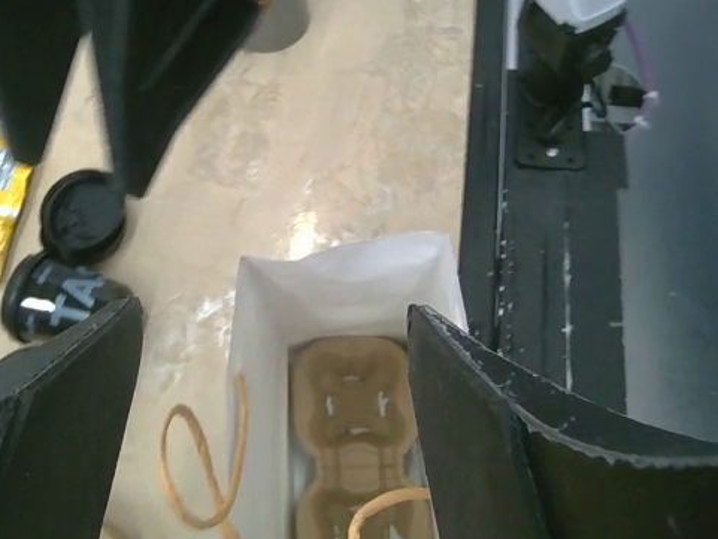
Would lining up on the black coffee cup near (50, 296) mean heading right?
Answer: No.
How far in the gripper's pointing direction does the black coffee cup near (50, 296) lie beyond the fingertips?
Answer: The black coffee cup near (50, 296) is 21.5 centimetres ahead.
